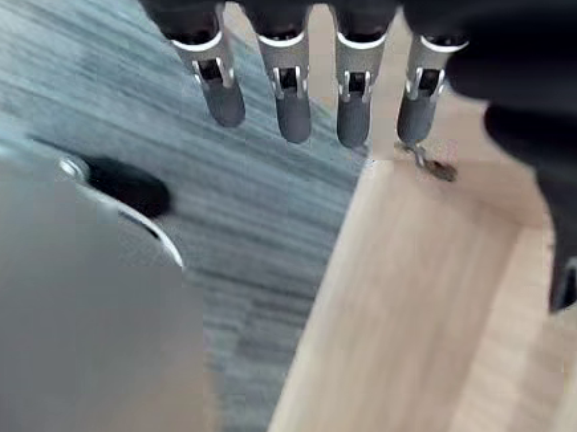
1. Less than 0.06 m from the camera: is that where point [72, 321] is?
No.
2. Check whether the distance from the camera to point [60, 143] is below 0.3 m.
No.
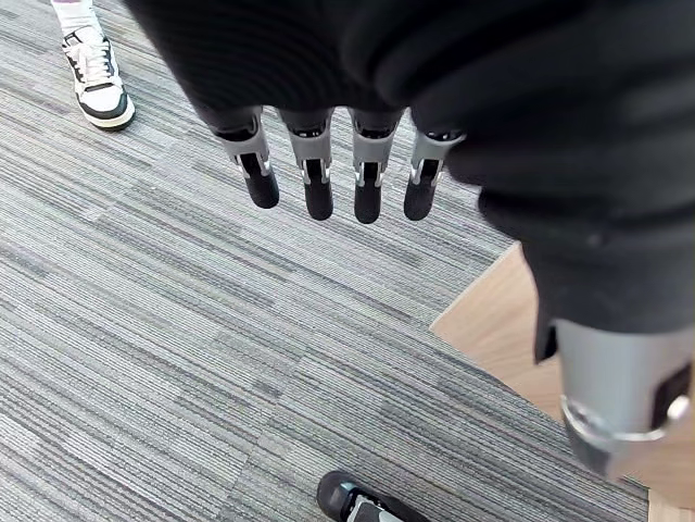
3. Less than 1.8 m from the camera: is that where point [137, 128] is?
Yes.
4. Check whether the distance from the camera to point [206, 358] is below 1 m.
Yes.
